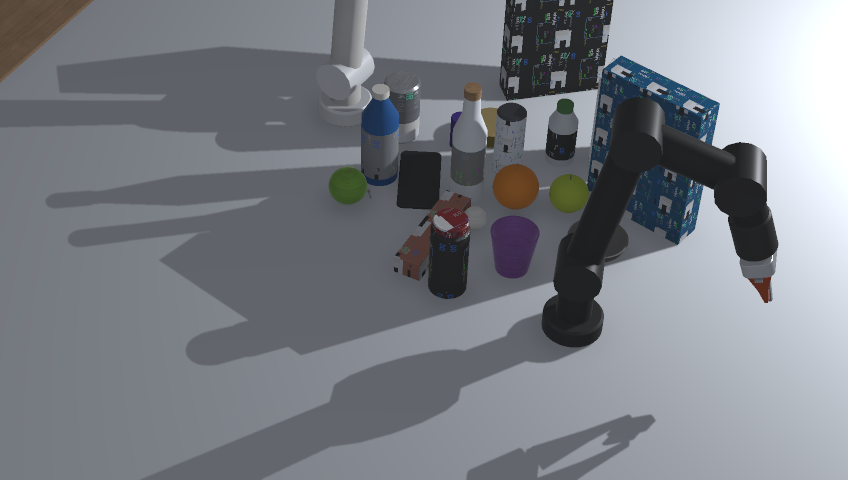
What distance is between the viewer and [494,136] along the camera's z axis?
2858 mm

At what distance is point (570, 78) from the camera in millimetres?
2991

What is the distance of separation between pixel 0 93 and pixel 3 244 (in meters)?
0.428

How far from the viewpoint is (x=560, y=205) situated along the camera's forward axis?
8.935ft

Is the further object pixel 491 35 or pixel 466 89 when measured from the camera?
pixel 491 35

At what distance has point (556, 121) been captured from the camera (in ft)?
9.159

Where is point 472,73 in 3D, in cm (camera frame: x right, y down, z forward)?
(9.4, -32.4, 305.2)

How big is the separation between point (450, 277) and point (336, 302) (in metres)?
0.193

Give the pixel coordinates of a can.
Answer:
(509,135)

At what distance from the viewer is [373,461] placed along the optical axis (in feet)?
7.629

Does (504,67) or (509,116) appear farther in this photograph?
(504,67)

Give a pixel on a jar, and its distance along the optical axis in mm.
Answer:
[449,253], 2508 mm

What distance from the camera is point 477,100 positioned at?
263.4 centimetres

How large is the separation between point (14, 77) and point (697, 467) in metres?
1.507

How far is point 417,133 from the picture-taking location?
288.8 cm

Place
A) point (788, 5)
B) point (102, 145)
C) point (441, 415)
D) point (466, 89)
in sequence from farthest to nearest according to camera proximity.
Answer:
point (788, 5) > point (102, 145) > point (466, 89) > point (441, 415)

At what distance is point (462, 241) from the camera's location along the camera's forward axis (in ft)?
8.198

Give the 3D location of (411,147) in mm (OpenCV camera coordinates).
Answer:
(-23, -170, 2876)

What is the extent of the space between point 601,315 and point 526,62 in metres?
0.625
